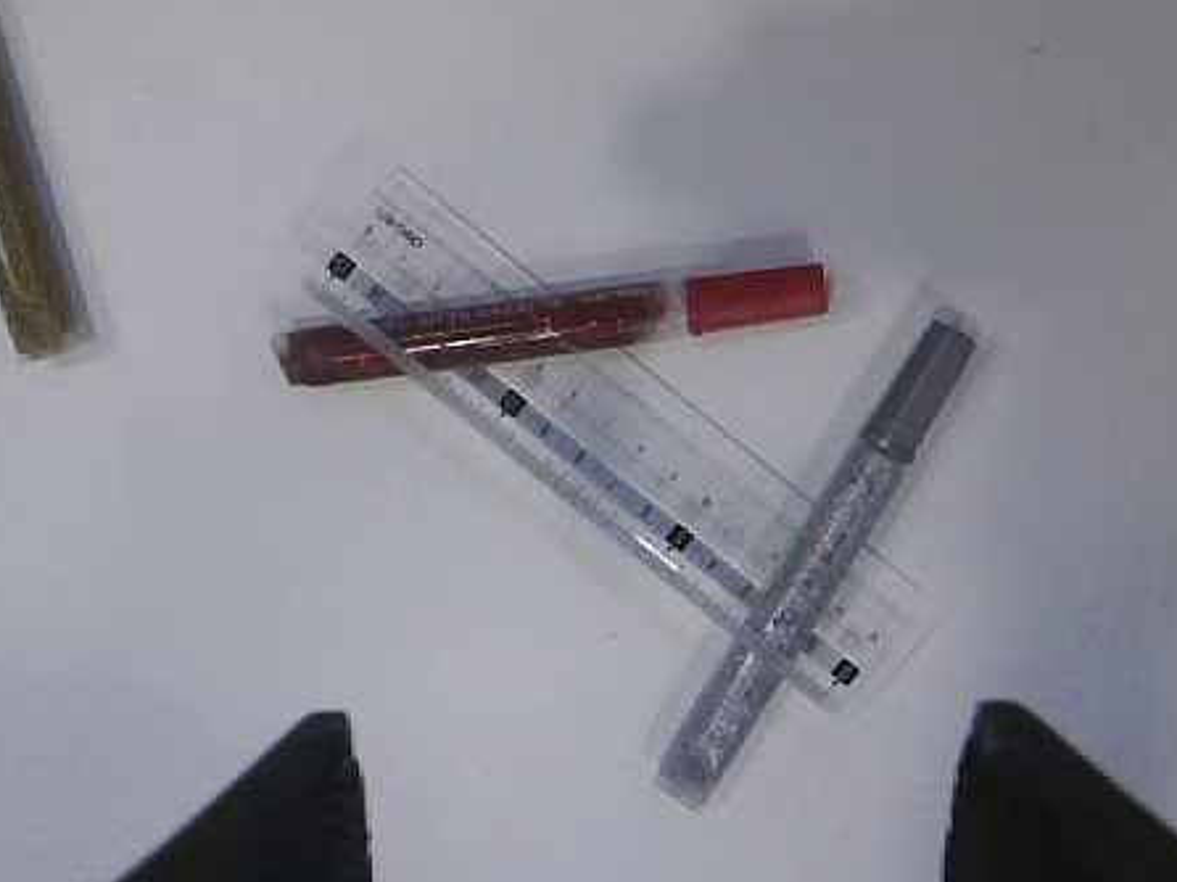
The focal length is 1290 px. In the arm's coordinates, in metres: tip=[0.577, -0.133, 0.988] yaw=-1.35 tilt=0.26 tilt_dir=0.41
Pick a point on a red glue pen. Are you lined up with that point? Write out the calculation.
Red glue pen: pixel (621, 312)
Going straight down, the gripper lands at: (676, 448)
Gap right in the image: about -0.013 m
Gap up in the image: about 0.032 m
Image right, in the arm's axes = (cos(yaw), sin(yaw)) = (cos(-1.35), sin(-1.35)) = (0.219, -0.976)
Image up, in the arm's axes = (-sin(yaw), cos(yaw)) = (0.976, 0.219)
Move = gap right * image right + gap up * image up = -0.013 * (0.219, -0.976) + 0.032 * (0.976, 0.219) = (0.028, 0.020) m
Goal = tip + move = (0.577, -0.133) + (0.028, 0.020) = (0.605, -0.113) m
Length of the move = sqrt(0.028^2 + 0.020^2) = 0.034 m
Lined up (within 0.02 m)? 0.034 >= 0.02, so no
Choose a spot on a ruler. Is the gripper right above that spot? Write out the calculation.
Ruler: pixel (655, 476)
Going straight down, the gripper lands at: (676, 448)
Gap right in the image: about -0.004 m
Gap up in the image: about -0.006 m
Image right, in the arm's axes = (cos(yaw), sin(yaw)) = (cos(-1.35), sin(-1.35)) = (0.219, -0.976)
Image up, in the arm's axes = (-sin(yaw), cos(yaw)) = (0.976, 0.219)
Move = gap right * image right + gap up * image up = -0.004 * (0.219, -0.976) + (-0.006) * (0.976, 0.219) = (-0.007, 0.003) m
Goal = tip + move = (0.577, -0.133) + (-0.007, 0.003) = (0.570, -0.130) m
Length of the move = sqrt((-0.007)^2 + 0.003^2) = 0.008 m
Lined up (within 0.02 m)? 0.008 < 0.02, so yes
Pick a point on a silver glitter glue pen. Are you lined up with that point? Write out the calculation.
Silver glitter glue pen: pixel (727, 709)
Going straight down, the gripper lands at: (676, 448)
Gap right in the image: about 0.012 m
Gap up in the image: about -0.061 m
Image right, in the arm's axes = (cos(yaw), sin(yaw)) = (cos(-1.35), sin(-1.35)) = (0.219, -0.976)
Image up, in the arm's axes = (-sin(yaw), cos(yaw)) = (0.976, 0.219)
Move = gap right * image right + gap up * image up = 0.012 * (0.219, -0.976) + (-0.061) * (0.976, 0.219) = (-0.057, -0.025) m
Goal = tip + move = (0.577, -0.133) + (-0.057, -0.025) = (0.520, -0.158) m
Length of the move = sqrt((-0.057)^2 + (-0.025)^2) = 0.062 m
Lined up (within 0.02 m)? 0.062 >= 0.02, so no
